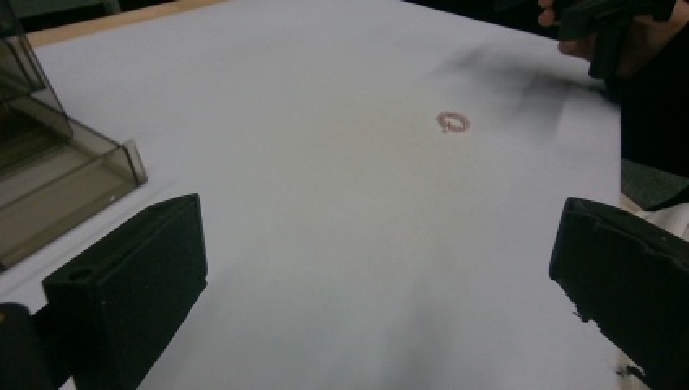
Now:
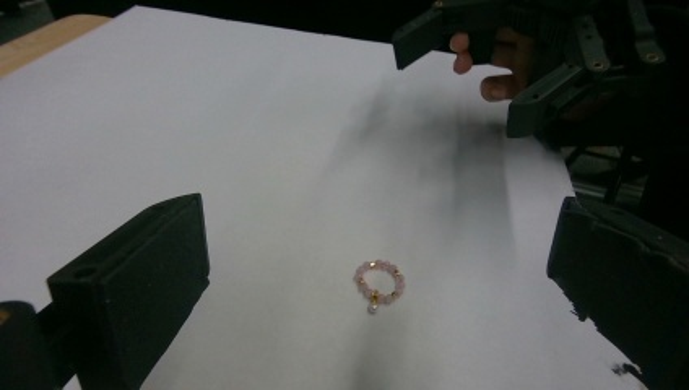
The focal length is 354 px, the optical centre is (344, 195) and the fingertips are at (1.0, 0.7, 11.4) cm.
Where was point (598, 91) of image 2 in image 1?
[631, 14]
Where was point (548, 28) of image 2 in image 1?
out of view
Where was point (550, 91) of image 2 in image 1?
[592, 5]
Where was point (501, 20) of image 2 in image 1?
out of view
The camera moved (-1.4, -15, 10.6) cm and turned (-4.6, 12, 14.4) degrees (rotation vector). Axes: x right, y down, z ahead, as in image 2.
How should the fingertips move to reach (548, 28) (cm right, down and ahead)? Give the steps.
Match in image 1: out of view, so can't triangulate
Depth by eye: about 20.9 cm
Right of the camera: about 12.2 cm
Down from the camera: about -10.0 cm
Offset = (right, down, depth) - fingertips = (12.2, -10.0, 20.9) - (1.0, 0.7, 11.4) = (11.2, -10.7, 9.5) cm
Would the fingertips close on that exact spot? no
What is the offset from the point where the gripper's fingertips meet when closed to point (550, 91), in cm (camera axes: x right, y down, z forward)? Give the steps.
Match in image 1: (592, 5)
Lens distortion: small
With the camera's turn undone = (592, 5) rotated by (4.6, -12, -14.4) degrees = (451, -56)
Parallax in y = -56 - 91 = -147 px
Pixels from centre = -56 - 195 = -251 px
Depth = (focal length * move down - pixels from centre * move ahead) / parallax = (354 * (-15) - (-251) * 10.6) / (-147) = (-5310 - (-2660.6)) / (-147) = -2649.4 / (-147) = 18.0 cm
Right of the camera = (x - centre x) * depth / focal length = (550 - 344) * 18.0 / 354 = 10.5 cm
Down from the camera = (y - centre y) * depth / focal length = (91 - 195) * 18.0 / 354 = -5.3 cm
Offset = (right, down, depth) - fingertips = (10.5, -5.3, 18.0) - (1.0, 0.7, 11.4) = (9.5, -6.0, 6.6) cm
Would the fingertips close on that exact spot? no
